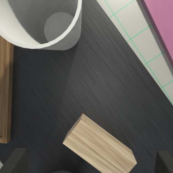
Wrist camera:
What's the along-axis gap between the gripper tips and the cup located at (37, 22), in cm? It's 11.6 centimeters.
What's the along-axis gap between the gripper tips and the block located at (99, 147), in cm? It's 7.8 centimeters.
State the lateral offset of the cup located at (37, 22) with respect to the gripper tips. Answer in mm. Maybe 74 millimeters to the left.
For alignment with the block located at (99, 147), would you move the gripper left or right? Easy: right.
